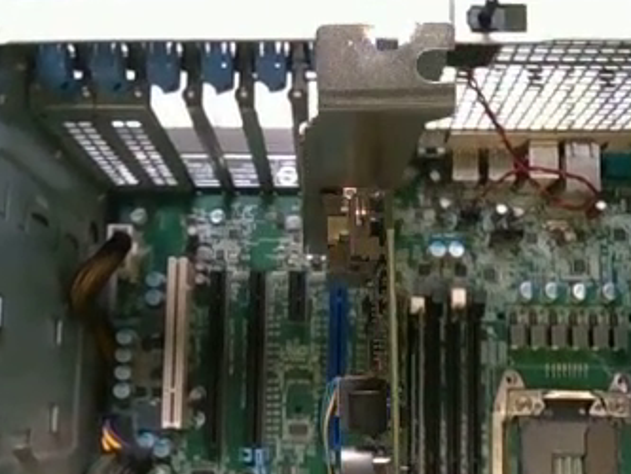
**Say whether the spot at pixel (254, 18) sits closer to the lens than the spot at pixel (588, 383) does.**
Yes

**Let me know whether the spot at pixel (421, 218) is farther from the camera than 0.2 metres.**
Yes

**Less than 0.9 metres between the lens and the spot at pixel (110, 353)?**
Yes

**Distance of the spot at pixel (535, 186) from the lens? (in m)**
The camera is separated from the spot at pixel (535, 186) by 0.388 metres.

